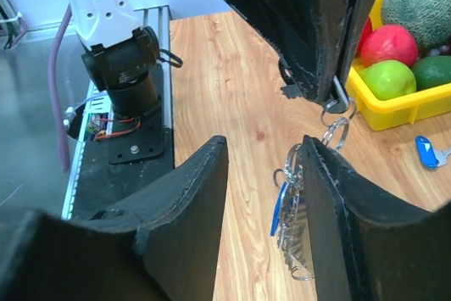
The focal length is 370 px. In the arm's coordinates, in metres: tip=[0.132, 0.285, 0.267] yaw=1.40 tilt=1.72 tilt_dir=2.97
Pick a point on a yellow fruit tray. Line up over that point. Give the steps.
Yellow fruit tray: pixel (422, 104)
Where the gripper would land: below the picture
Offset right in the picture ~ 0.195 m
Offset up in the picture ~ 0.248 m
Picture right, in the arm's axes = (cos(yaw), sin(yaw)) = (cos(1.40), sin(1.40)) = (0.170, 0.985)
Picture up, in the arm's axes = (-sin(yaw), cos(yaw)) = (-0.985, 0.170)
Move = offset right * picture right + offset up * picture up = 0.195 * (0.170, 0.985) + 0.248 * (-0.985, 0.170) = (-0.211, 0.234) m
New position = tip + move = (0.132, 0.285) + (-0.211, 0.234) = (-0.079, 0.519) m
Length of the move = sqrt((-0.211)**2 + 0.234**2) = 0.315 m
Already lined up (within 0.02 m)? 0.315 >= 0.02, so no
